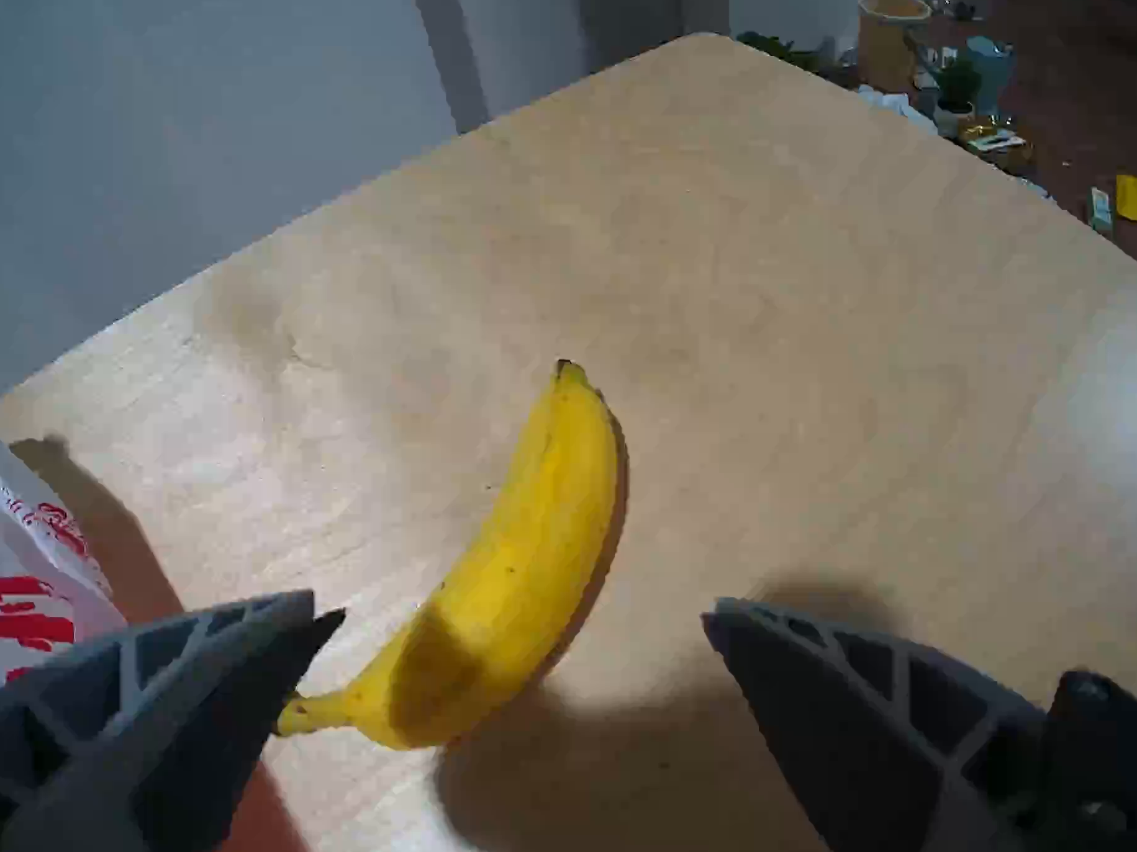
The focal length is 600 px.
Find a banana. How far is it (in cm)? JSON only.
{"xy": [473, 645], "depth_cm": 15.4}
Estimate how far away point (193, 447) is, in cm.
25.8
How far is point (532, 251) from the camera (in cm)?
28.3
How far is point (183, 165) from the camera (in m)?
1.238
